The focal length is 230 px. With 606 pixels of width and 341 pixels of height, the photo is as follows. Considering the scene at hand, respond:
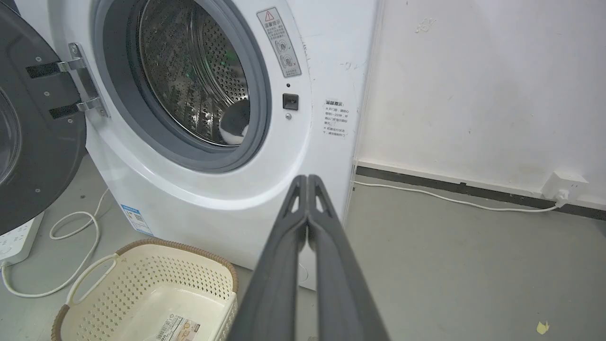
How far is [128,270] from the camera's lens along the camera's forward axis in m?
0.519

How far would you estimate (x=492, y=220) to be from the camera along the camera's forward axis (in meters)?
0.750

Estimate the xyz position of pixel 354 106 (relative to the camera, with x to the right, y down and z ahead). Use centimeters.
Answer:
(6.5, -7.4, 28.0)

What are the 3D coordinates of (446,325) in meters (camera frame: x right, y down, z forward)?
(0.337, 0.363, 0.516)

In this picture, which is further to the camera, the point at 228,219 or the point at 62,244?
the point at 62,244

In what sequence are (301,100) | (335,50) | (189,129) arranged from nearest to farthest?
(335,50) < (301,100) < (189,129)

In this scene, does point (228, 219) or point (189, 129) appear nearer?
point (228, 219)

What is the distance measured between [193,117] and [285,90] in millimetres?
348

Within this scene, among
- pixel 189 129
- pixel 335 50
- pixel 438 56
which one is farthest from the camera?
pixel 438 56

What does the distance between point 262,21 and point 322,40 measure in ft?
0.275

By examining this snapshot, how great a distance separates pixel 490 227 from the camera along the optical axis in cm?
73.2

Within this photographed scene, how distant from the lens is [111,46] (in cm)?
39.2

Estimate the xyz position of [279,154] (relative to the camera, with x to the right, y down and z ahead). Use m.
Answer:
(-0.035, -0.023, 0.380)

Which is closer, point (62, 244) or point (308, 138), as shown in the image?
point (308, 138)

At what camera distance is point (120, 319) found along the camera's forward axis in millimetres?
501

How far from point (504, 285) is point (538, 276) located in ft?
0.375

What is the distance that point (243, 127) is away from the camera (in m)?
0.583

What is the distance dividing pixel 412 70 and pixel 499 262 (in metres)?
0.610

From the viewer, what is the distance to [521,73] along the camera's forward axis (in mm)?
613

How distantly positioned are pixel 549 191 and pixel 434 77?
0.559 m

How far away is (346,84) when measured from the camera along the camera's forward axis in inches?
10.59

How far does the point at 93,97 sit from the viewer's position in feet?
1.457

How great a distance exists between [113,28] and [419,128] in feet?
2.732
